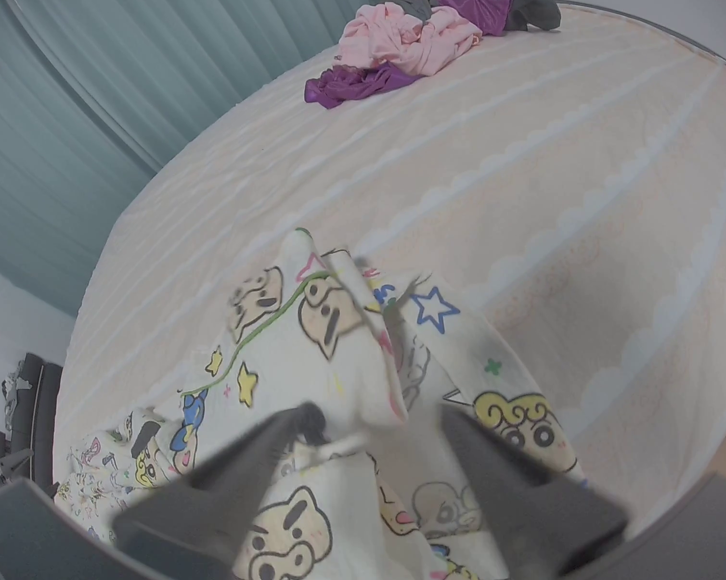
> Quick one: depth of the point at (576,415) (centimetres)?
8.2 cm
